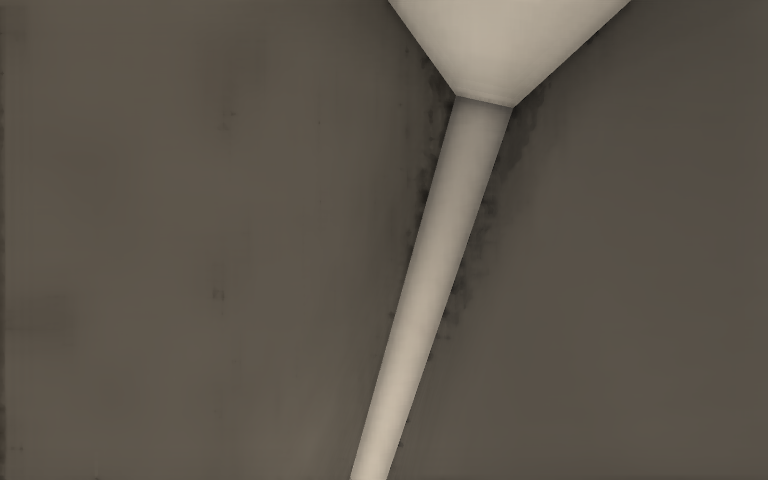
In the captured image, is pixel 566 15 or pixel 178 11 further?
pixel 566 15

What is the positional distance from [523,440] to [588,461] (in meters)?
0.032

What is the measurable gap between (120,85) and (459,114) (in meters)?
0.585

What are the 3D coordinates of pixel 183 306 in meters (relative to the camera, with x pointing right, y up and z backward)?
(-0.059, -0.019, -0.095)

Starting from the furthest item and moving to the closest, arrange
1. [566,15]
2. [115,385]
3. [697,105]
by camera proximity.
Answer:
[566,15]
[115,385]
[697,105]

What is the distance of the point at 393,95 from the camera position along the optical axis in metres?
0.225

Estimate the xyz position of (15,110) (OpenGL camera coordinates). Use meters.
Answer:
(-0.056, 0.020, -0.049)

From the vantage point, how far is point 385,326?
0.625 meters

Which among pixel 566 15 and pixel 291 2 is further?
pixel 566 15

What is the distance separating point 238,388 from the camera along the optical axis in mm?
142

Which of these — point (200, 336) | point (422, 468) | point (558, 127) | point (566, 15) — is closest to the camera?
point (200, 336)

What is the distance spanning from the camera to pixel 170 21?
0.218 ft

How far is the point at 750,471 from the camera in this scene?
30 mm

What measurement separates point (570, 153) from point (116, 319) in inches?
5.93

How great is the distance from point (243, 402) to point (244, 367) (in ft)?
0.073

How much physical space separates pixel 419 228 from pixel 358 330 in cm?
33.8

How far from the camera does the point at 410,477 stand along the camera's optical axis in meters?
0.316

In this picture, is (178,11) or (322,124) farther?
(322,124)

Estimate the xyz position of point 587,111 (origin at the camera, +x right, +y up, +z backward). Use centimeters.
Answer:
(7.5, 4.7, -11.9)

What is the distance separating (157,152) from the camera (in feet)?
0.238

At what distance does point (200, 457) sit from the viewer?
0.423 ft

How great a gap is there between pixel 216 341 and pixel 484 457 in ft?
0.332

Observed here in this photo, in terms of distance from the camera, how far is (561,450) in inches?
2.51
